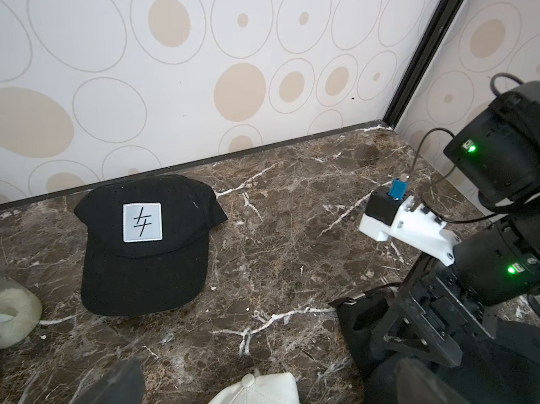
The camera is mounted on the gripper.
lateral correction for the black cap @ (x=149, y=220) = Left
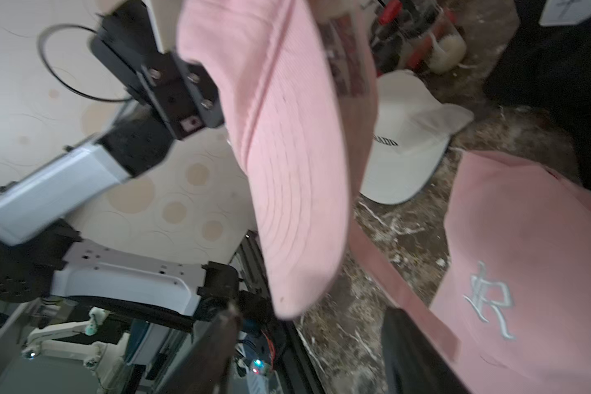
lateral correction for the white LA logo @ (x=480, y=285) = Right
